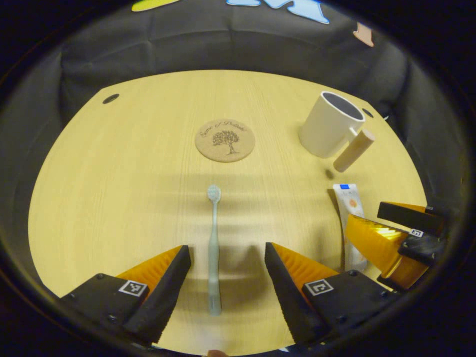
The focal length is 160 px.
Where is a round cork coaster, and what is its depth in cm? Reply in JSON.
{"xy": [224, 138], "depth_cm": 23.2}
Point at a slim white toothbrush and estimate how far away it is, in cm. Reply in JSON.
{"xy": [213, 190], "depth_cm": 18.9}
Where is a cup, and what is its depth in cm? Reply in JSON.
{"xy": [335, 120], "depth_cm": 16.3}
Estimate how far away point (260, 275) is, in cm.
14.5
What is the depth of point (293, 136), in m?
0.26
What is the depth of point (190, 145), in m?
0.23
